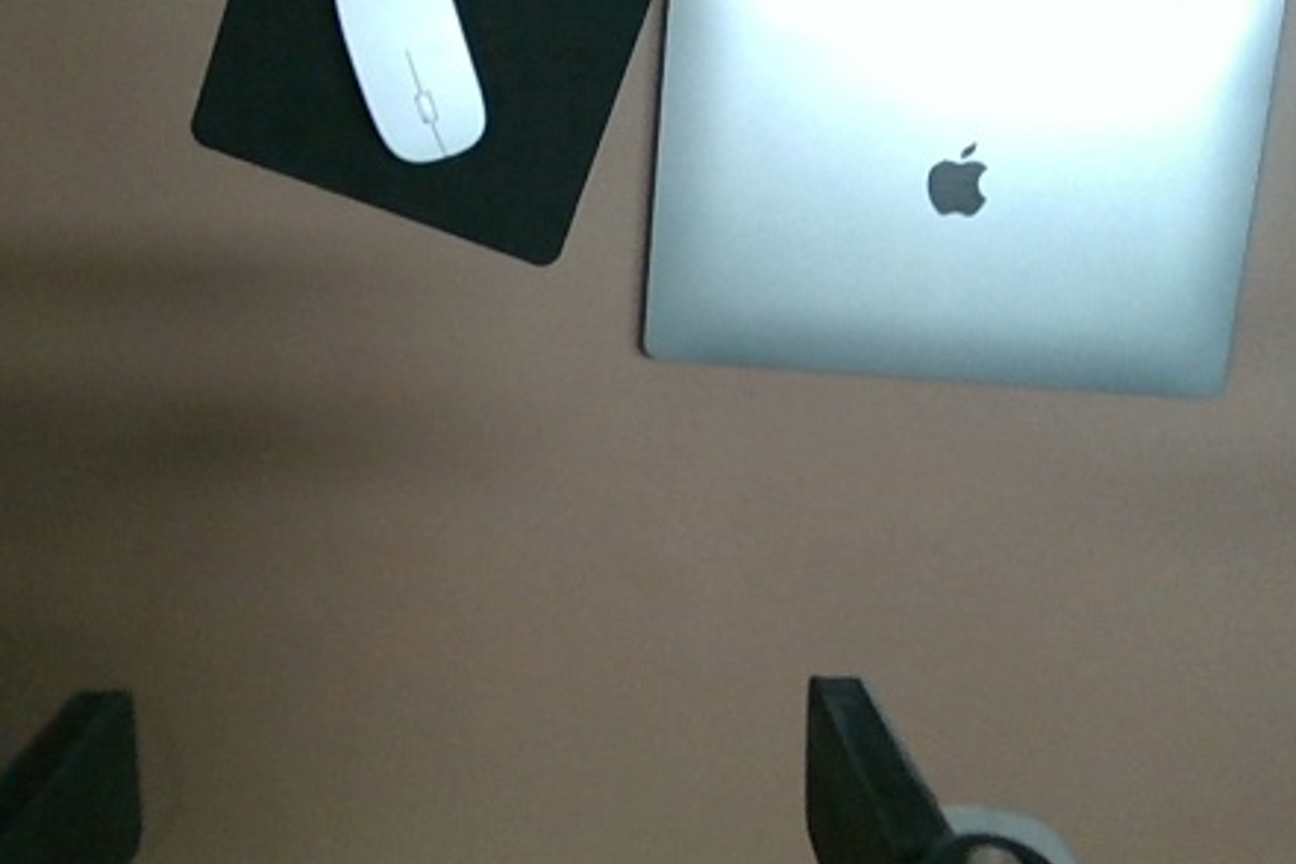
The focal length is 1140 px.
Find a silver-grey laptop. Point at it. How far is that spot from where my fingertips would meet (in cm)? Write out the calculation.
Where the fingertips would meet: pixel (478, 707), depth ≈ 16.4 cm
Silver-grey laptop: pixel (968, 174), depth ≈ 57.8 cm
Ahead = object depth - fingertip depth = 57.8 - 16.4 = 41.4 cm
Right of the fingertips ≈ 22.3 cm
Down from the fingertips ≈ -11.4 cm
Straight-line distance = √(ahead² + right² + down²) = √(41.4² + 22.3² + (-11.4)²) = 48.4 cm
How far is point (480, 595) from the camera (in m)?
0.636
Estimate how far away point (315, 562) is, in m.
0.638
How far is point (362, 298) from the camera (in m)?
0.612
